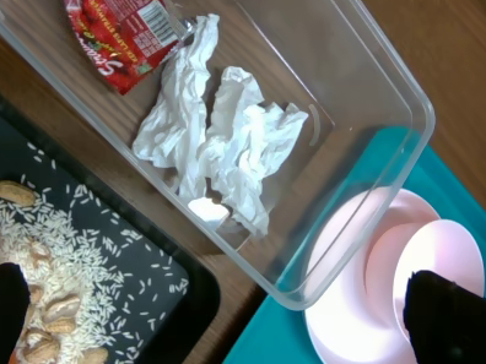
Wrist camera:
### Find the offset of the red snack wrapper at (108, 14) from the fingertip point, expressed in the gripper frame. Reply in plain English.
Move the gripper 7.7 centimetres to the left, 3.1 centimetres up and 22.2 centimetres forward.

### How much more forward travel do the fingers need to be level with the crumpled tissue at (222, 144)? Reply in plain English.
Around 21.0 centimetres forward.

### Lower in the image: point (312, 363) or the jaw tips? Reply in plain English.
In the image, point (312, 363) appears lower than the jaw tips.

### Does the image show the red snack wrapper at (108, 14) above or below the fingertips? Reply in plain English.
The red snack wrapper at (108, 14) appears above the fingertips in the image.

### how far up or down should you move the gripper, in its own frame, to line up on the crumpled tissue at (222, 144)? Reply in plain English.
For the arm to point straight at the crumpled tissue at (222, 144), its up/down shift in the tool frame is 6.5 centimetres down.

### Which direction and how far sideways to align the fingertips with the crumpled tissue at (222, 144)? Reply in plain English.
0.4 centimetres to the right, more or less.

